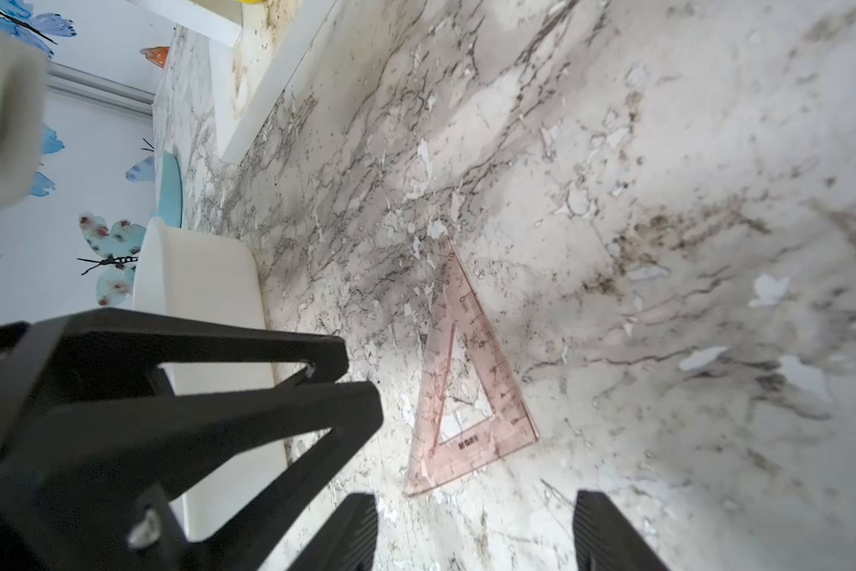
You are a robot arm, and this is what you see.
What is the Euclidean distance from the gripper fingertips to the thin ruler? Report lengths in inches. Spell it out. three inches
